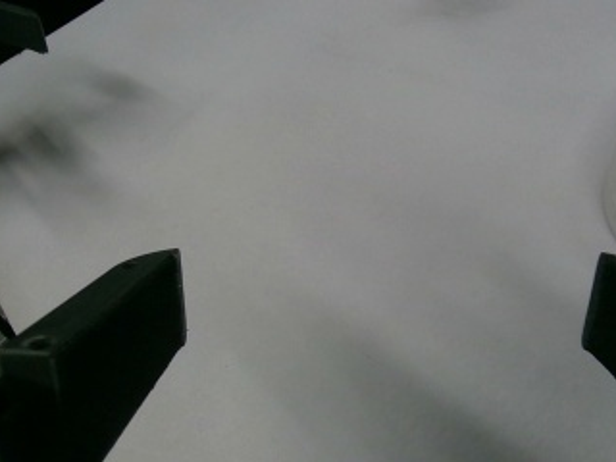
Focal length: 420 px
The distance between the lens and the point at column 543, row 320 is 15.0 centimeters.
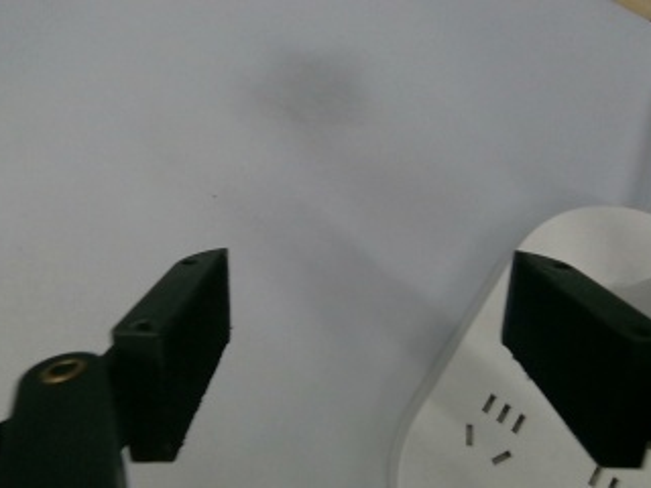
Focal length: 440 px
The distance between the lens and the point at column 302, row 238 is 22.6 centimeters.
